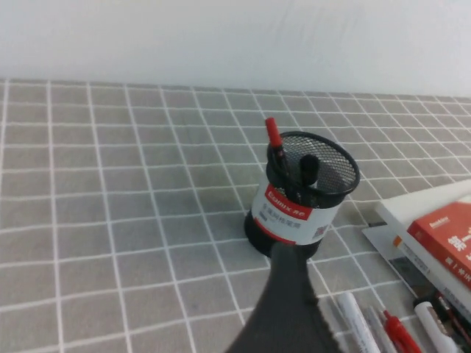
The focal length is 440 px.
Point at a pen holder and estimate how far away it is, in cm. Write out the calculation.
Location: (306, 191)
Edges: (259, 185), (341, 202)
Apparent size = √((341 - 259)² + (202 - 185)²) = 84 px
Physical size ≈ 7.9 cm
Depth = focal length · physical size / apparent size = 440 · 7.9 / 84 = 41.4 cm
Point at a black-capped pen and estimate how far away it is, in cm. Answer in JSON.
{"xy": [309, 168], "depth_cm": 40.1}
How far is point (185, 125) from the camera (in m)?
0.590
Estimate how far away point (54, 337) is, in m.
0.346
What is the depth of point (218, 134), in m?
0.590
